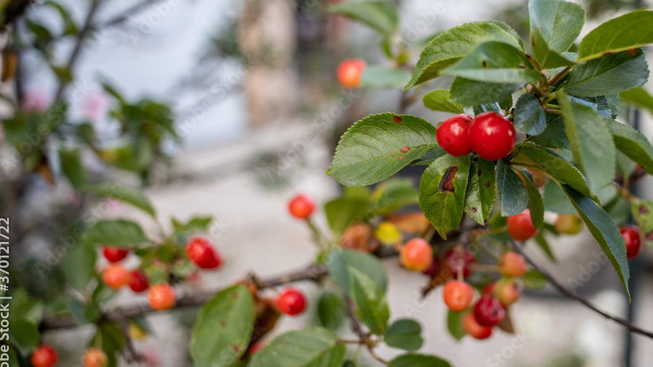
Prompt: Tell me if the red cherry at pixel <492, 136> is beyond 7 inches from the camera.
(1) Yes (2) No
Response: 1

Prompt: How long would a straight line from the red cherry at pixel <492, 136> to the bright green new leaf at pixel <638, 33> be?
(1) 0.6 inches (2) 2.6 inches (3) 1.2 inches
Response: 2

Prompt: Work out whether pixel <487, 59> or pixel <380, 167> is the more distant one.
(1) pixel <487, 59> (2) pixel <380, 167>
Response: 2

Prompt: Pixel <465, 196> and pixel <487, 59>: distance?
(1) 2.7 inches (2) 5.4 inches (3) 3.9 inches (4) 7.6 inches
Response: 1

